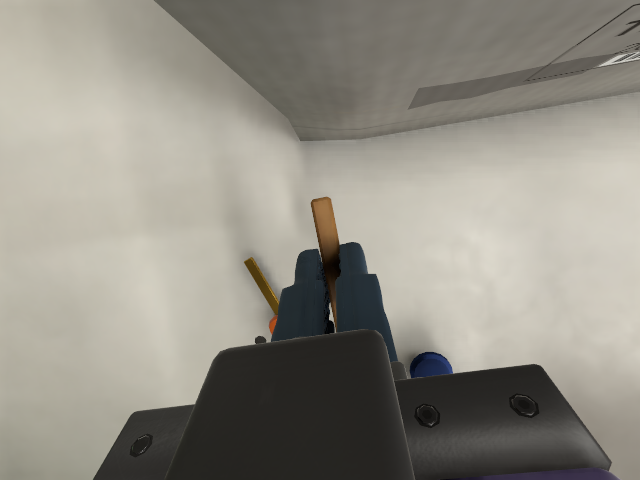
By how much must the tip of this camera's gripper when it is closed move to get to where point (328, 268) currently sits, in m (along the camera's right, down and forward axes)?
(-0.003, -0.001, -0.002)

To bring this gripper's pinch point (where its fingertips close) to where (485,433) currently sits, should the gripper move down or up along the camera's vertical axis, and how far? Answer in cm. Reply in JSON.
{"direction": "down", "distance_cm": 2.0}

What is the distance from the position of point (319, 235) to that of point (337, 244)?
0.033 ft

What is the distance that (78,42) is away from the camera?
24.4cm

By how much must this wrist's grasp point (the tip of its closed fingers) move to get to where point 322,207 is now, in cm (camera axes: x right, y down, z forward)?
(-0.6, -3.1, -0.6)

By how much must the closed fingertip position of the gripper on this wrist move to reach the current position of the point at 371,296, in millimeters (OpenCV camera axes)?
(11, 5, -47)

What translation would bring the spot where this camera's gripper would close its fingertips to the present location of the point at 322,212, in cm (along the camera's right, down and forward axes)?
(-0.6, -2.8, -0.5)

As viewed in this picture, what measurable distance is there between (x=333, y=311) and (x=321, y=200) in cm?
5.7

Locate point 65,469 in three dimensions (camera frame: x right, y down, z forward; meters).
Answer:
(-0.253, 0.228, 0.309)

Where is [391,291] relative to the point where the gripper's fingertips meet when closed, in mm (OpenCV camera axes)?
(48, 25, 82)

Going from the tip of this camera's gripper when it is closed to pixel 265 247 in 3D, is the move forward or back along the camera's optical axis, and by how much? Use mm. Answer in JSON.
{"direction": "forward", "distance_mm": 90}

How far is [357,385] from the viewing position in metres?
0.045

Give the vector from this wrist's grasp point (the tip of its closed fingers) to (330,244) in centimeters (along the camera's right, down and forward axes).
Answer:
(-0.2, -1.3, -0.4)

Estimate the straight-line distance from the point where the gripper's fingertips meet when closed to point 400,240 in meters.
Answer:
0.093

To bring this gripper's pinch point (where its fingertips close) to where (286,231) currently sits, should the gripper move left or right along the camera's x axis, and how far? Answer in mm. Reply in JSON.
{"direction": "left", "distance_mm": 33}

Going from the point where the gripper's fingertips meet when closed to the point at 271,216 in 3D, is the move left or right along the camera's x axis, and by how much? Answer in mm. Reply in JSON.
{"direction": "left", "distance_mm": 45}

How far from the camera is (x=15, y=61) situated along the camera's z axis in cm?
25.4

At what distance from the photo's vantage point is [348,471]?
35mm

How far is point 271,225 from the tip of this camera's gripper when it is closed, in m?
0.101
